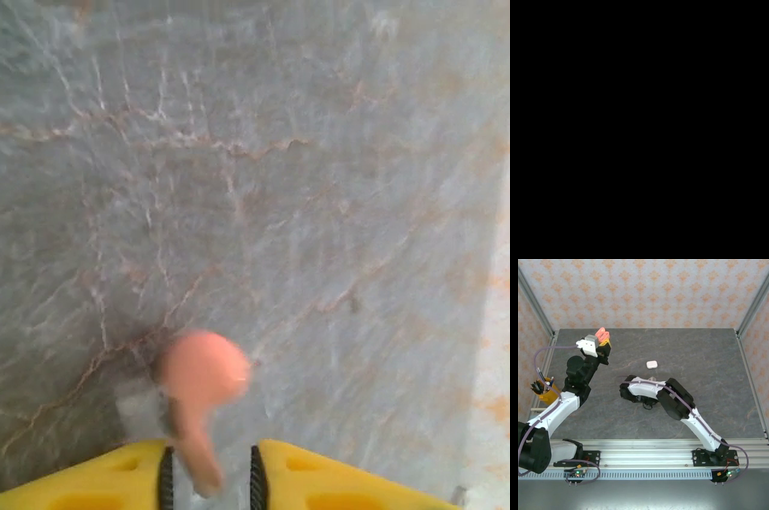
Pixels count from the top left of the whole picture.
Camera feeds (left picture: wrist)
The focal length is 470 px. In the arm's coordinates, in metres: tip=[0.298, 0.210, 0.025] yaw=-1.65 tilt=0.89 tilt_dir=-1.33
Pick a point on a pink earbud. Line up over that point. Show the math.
Pink earbud: pixel (204, 372)
Where the gripper would land: (185, 447)
Gap right in the image ≈ 0.005 m
Gap up in the image ≈ 0.015 m
Image right, in the arm's axes = (cos(yaw), sin(yaw)) = (cos(-1.65), sin(-1.65)) = (-0.079, -0.997)
Image up, in the arm's axes = (-sin(yaw), cos(yaw)) = (0.997, -0.079)
Move = gap right × image right + gap up × image up = 0.005 × (-0.079, -0.997) + 0.015 × (0.997, -0.079) = (0.015, -0.006) m
Target = tip + move = (0.298, 0.210) + (0.015, -0.006) = (0.313, 0.204) m
Length of the move = √(0.015² + (-0.006)²) = 0.016 m
Lined up before moving (within 0.02 m)? 0.016 < 0.02, so yes
